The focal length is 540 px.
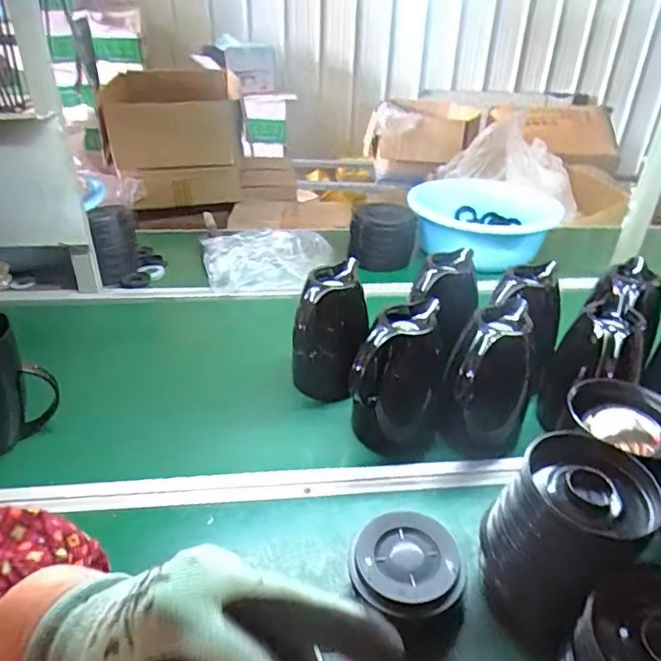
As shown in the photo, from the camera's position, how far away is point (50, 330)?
3.761ft

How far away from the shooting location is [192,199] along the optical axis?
1.858 meters

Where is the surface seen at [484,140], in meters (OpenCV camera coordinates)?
(0.605, -0.746, 2.111)

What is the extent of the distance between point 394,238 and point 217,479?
76.3 centimetres

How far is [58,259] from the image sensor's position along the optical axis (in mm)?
1079

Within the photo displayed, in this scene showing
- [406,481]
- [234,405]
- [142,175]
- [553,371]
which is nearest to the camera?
[406,481]

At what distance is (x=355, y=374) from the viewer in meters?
0.716

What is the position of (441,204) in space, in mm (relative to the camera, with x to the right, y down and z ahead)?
(299, -337, 1443)

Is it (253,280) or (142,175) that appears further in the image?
(142,175)

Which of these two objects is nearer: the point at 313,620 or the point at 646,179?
the point at 313,620

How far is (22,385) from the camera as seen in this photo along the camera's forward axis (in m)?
0.752

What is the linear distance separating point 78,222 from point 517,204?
3.614 feet

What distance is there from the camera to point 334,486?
72.8 cm

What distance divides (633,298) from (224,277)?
2.515 ft

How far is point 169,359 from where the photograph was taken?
45.23 inches

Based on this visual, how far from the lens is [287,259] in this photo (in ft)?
4.044

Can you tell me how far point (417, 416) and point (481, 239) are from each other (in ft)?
2.145

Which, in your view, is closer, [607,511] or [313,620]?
[313,620]

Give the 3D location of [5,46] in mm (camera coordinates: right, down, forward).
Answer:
(-984, -861, 1627)

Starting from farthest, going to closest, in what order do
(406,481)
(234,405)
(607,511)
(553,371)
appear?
(234,405) > (553,371) > (406,481) > (607,511)

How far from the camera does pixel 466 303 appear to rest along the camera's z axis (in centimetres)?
90.3

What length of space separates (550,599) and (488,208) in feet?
3.688

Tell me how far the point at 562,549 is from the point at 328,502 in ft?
0.953
